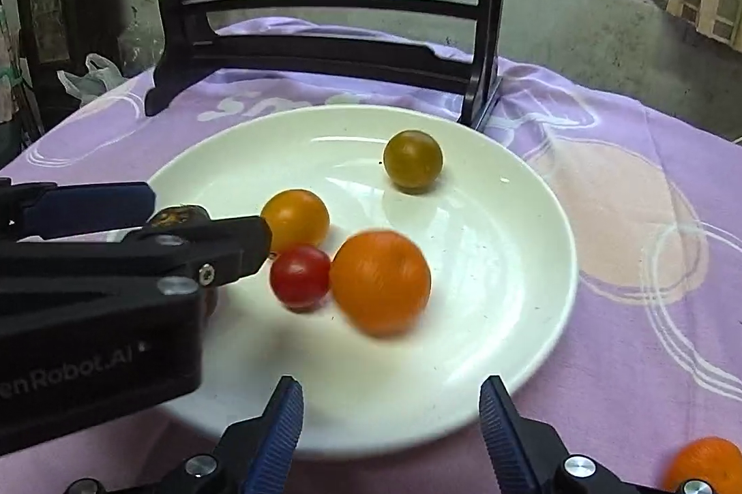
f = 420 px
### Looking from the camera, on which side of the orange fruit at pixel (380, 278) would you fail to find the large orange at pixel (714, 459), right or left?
left

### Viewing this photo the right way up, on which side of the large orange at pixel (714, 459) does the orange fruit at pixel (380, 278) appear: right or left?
left

